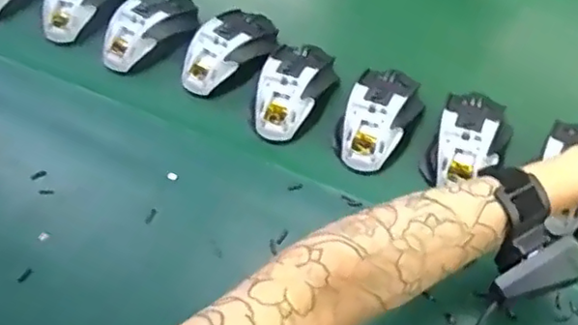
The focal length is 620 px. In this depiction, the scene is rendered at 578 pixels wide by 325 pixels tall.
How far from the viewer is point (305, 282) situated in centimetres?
37.6

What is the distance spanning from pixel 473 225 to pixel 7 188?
436 millimetres

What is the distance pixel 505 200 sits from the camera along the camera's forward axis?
41.6 centimetres

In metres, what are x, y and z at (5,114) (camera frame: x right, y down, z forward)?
(-0.291, -0.052, 0.699)

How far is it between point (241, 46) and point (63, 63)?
0.724 feet

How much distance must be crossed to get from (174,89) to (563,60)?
0.552 metres

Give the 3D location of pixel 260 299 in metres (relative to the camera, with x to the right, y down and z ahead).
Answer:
(-0.014, 0.076, 0.361)

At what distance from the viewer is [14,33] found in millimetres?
791

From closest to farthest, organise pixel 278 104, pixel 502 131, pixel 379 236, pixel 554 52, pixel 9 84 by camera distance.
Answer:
pixel 379 236 < pixel 502 131 < pixel 278 104 < pixel 9 84 < pixel 554 52

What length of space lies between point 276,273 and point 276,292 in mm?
18

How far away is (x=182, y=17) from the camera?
0.713 metres

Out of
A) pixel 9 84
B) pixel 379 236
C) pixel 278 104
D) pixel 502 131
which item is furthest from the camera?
pixel 9 84

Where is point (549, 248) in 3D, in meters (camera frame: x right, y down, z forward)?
(0.184, 0.061, 0.424)

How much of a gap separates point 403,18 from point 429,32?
43 mm

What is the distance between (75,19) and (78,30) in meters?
0.013

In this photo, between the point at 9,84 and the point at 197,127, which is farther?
the point at 9,84

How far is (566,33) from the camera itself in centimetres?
84.3

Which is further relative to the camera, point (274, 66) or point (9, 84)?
point (9, 84)

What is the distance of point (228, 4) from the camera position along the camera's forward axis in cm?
72.6

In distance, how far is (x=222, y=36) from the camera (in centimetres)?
66.7

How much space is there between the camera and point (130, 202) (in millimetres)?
603

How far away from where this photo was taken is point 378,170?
0.583 metres

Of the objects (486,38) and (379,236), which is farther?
(486,38)
